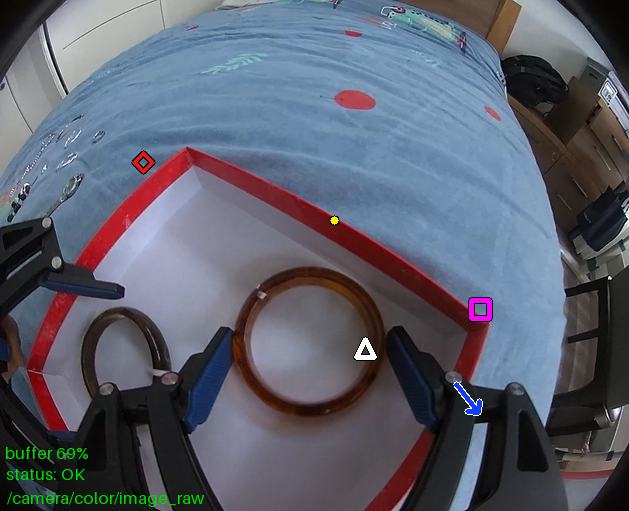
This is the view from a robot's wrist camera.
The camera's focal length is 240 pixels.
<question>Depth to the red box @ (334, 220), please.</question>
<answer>10.6 cm</answer>
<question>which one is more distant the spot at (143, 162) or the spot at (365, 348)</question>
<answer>the spot at (143, 162)</answer>
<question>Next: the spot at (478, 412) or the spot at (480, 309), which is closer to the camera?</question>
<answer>the spot at (478, 412)</answer>
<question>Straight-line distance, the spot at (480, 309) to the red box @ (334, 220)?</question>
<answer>11.1 cm</answer>
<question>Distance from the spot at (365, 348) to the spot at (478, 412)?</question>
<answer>6.8 cm</answer>
